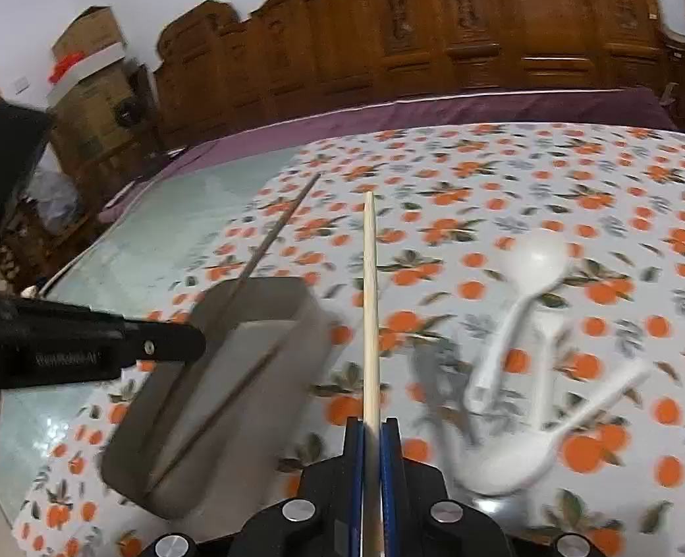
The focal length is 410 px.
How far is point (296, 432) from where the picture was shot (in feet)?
0.91

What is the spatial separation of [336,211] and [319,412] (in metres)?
0.29

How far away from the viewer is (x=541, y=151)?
48.2 cm

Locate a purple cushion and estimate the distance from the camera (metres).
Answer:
(439, 107), 1.067 metres

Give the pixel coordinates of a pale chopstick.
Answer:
(369, 295)

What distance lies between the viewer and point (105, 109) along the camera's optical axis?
5.392 ft

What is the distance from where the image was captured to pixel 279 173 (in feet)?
2.27

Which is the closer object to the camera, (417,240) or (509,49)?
(417,240)

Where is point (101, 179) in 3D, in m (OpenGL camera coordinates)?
(-1.131, 0.495, -1.629)

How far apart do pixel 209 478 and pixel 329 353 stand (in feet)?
0.46

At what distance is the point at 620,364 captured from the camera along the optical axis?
22.5 centimetres

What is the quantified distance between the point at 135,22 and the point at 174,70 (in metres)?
0.44

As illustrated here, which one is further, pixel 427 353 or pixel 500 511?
pixel 427 353

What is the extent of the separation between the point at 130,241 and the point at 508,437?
30.58 inches

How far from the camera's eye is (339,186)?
0.57 meters

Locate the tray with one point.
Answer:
(268, 342)

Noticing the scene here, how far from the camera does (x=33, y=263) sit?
4.223 ft

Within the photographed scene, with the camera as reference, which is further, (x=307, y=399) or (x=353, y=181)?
(x=353, y=181)

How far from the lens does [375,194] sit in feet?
1.69

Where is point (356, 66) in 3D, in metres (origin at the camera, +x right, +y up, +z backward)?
(0.035, 0.741, -1.281)
